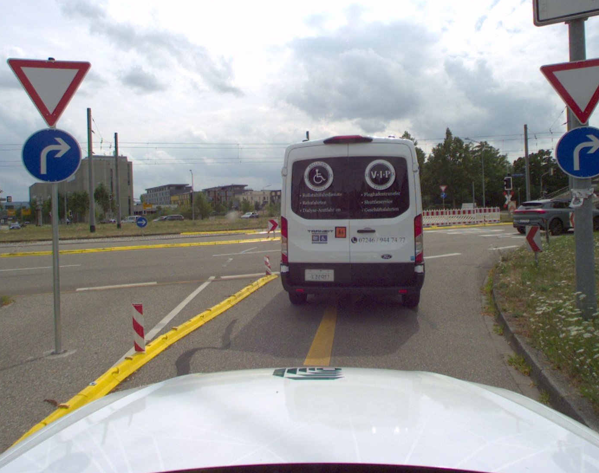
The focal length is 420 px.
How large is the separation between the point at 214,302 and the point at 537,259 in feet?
20.5

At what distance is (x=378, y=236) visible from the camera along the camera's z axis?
546cm

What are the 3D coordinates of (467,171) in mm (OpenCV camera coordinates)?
(24095, -9349, 59747)

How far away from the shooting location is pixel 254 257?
1290 centimetres

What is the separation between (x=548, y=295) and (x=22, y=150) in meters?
6.91

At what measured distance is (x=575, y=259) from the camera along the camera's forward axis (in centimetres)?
941

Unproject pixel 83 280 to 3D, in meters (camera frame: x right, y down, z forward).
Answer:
(-4.95, 0.97, 9.78)

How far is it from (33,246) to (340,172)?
62.6 feet

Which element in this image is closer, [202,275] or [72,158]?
[72,158]

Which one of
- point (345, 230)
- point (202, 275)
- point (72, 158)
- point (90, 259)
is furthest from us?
point (90, 259)

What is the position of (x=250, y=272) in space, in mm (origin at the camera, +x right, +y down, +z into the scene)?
(-1173, 838, 10252)

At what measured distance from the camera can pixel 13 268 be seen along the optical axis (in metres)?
12.4

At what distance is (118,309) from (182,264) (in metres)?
5.30

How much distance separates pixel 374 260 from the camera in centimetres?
545

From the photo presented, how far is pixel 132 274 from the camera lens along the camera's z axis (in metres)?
10.3

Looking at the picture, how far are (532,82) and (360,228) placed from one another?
2.67 meters

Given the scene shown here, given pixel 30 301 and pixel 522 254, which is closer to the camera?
pixel 30 301

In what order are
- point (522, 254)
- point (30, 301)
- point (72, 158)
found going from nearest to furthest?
1. point (72, 158)
2. point (30, 301)
3. point (522, 254)

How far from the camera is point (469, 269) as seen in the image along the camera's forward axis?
9658 millimetres

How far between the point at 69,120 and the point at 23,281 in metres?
6.74

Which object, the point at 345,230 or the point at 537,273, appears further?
the point at 537,273

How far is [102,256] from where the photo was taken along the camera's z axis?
1463 cm

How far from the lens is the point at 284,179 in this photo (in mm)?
5721
